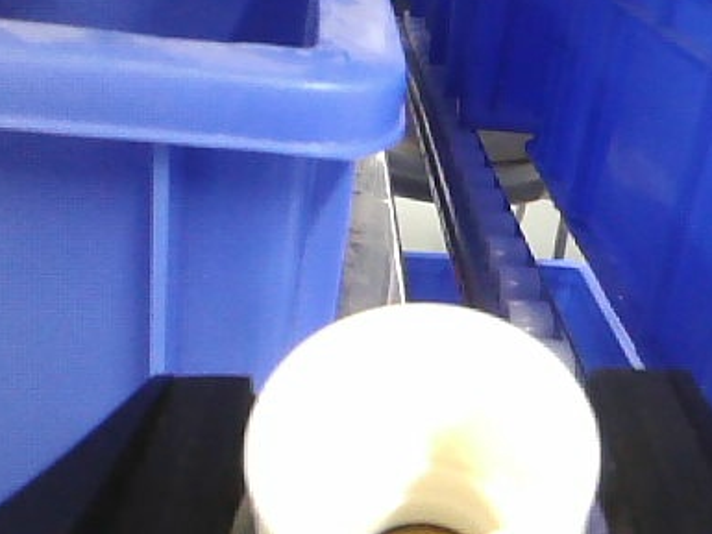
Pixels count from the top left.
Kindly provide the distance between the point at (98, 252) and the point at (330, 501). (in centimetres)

Approx. 10.9 centimetres.

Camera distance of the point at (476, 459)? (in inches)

Approx. 3.8 inches.

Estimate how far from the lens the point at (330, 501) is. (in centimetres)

Approx. 9.2 centimetres.

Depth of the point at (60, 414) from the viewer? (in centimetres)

Approx. 20.9 centimetres.

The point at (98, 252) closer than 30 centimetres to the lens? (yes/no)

Yes.

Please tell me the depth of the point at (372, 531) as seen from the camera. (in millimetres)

Approx. 99 millimetres.

